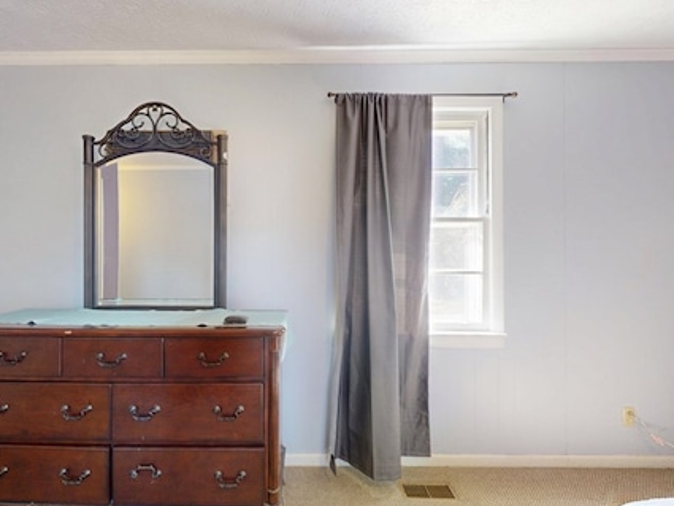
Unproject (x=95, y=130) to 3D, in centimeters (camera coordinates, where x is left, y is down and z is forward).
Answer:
(140, -71, 246)

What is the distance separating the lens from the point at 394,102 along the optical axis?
2.52m

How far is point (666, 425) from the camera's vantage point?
2.74 m

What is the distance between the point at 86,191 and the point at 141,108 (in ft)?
1.83

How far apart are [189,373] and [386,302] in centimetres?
110

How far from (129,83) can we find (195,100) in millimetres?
399

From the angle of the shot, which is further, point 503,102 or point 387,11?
point 503,102

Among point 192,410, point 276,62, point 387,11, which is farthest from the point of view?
point 276,62

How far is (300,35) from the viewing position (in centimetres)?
235

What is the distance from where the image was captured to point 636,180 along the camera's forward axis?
8.96 ft

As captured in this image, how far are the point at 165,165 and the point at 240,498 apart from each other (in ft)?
5.59

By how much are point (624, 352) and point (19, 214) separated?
3.57 meters

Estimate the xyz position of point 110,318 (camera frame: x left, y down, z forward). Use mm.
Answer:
(1095, 312, 2064)

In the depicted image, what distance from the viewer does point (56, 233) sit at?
2451 millimetres

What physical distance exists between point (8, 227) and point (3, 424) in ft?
3.95

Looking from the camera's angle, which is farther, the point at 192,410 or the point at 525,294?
the point at 525,294

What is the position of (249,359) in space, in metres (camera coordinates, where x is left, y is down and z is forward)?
(0.37, 0.44, 1.84)

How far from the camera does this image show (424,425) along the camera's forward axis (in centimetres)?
255

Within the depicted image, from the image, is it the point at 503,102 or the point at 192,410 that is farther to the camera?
the point at 503,102

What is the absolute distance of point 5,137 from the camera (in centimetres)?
242

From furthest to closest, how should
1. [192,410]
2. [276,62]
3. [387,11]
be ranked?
[276,62]
[387,11]
[192,410]

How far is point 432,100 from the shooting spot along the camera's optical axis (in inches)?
101

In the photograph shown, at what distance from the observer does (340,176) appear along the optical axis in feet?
8.22
